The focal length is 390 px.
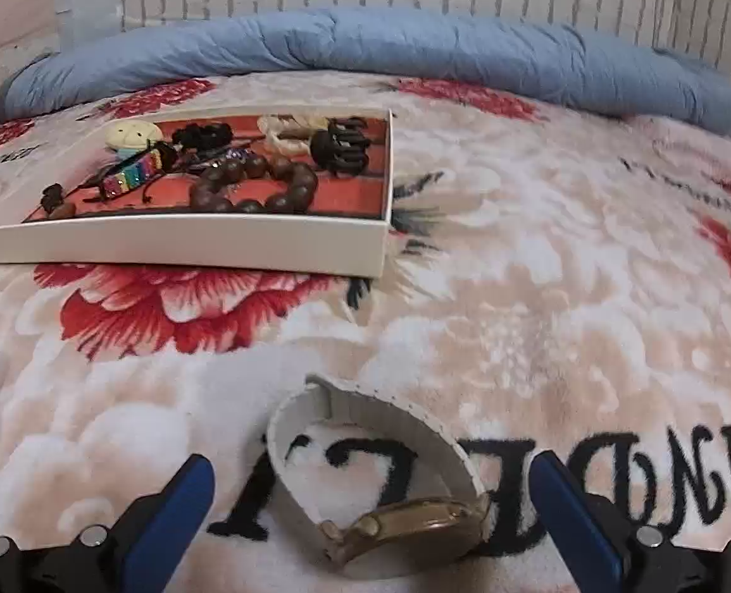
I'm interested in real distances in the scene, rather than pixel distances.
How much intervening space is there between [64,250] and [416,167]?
28.4 cm

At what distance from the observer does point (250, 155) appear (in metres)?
0.286

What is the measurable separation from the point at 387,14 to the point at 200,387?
872mm

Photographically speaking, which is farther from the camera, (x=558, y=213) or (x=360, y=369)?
(x=558, y=213)

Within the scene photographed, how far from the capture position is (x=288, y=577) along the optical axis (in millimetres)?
95

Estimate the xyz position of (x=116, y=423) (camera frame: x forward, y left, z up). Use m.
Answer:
(0.132, 0.104, -0.050)

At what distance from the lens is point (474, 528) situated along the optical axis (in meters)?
0.089

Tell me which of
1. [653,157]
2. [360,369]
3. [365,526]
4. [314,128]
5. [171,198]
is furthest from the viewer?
[653,157]

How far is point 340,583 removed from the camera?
0.312 ft

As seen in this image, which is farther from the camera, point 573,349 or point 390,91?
point 390,91

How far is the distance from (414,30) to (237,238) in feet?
2.354

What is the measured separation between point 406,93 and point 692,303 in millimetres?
489

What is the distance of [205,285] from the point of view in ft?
0.652

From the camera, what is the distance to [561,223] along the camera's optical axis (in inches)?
10.37

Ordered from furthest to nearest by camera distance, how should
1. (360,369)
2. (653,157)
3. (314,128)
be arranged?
(653,157) → (314,128) → (360,369)

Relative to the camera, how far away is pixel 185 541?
0.078 m

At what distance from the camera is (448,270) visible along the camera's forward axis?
0.717 feet

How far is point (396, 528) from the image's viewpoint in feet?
0.274

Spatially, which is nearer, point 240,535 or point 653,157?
point 240,535

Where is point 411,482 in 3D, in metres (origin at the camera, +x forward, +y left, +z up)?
(0.125, -0.016, -0.065)

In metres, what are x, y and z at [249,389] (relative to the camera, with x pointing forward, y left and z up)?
(0.152, 0.048, -0.037)

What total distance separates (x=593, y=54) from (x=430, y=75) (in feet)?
1.204
